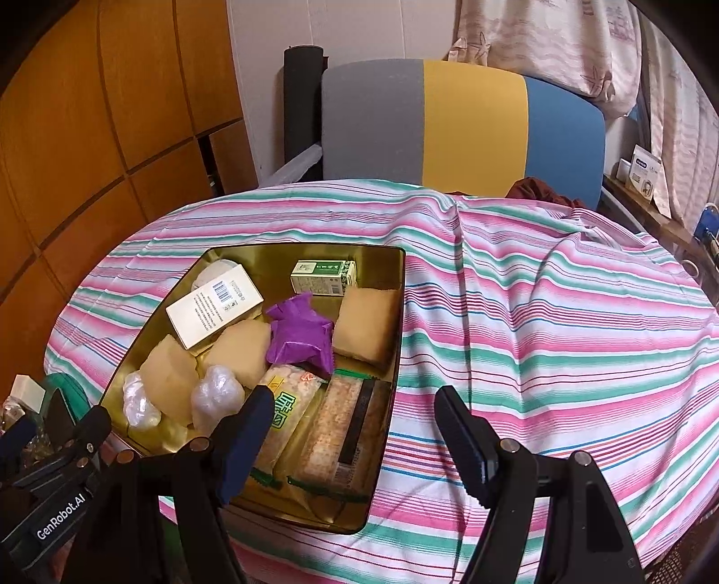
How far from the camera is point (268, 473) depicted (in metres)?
0.169

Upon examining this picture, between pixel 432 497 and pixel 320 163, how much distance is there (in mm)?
1066

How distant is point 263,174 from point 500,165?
3.863 feet

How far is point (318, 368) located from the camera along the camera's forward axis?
0.245m

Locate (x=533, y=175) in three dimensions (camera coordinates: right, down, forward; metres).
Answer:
(0.644, -0.493, 0.737)

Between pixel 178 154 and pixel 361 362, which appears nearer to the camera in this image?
pixel 361 362

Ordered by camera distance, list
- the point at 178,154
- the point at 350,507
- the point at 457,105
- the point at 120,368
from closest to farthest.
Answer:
the point at 350,507
the point at 120,368
the point at 457,105
the point at 178,154

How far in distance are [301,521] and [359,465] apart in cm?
6.1

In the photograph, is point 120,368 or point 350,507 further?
point 120,368

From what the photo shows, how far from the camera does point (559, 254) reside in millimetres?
329

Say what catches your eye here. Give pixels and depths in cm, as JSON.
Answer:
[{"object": "gold tin", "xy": [375, 263], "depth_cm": 31.5}, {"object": "green box", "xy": [321, 272], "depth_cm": 31.1}, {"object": "white barcoded box", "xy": [214, 306], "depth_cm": 25.4}, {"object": "purple packet", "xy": [301, 335], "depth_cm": 23.5}]

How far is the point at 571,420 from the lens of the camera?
18.3 centimetres

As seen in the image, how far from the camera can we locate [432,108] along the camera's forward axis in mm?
715

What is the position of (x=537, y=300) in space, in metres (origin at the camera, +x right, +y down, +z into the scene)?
(0.222, -0.016, 0.279)

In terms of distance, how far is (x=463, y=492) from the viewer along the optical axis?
0.160 metres

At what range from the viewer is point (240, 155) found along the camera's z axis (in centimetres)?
113.0

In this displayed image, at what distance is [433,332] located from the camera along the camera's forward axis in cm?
27.0

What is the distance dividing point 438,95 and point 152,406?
3.512ft
